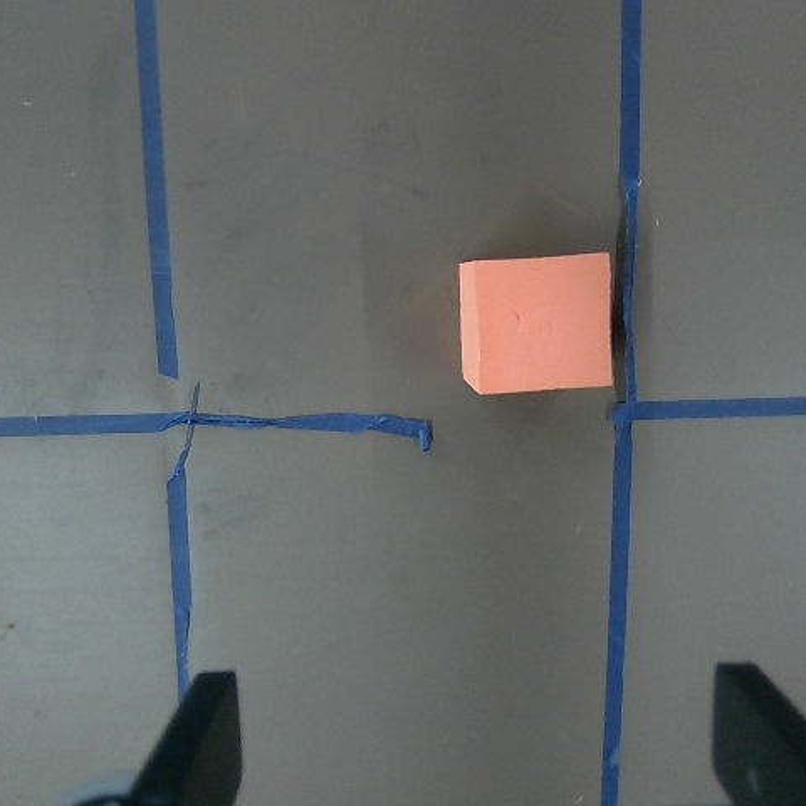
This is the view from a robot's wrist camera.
range to the orange block from gripper tips: 210 millimeters
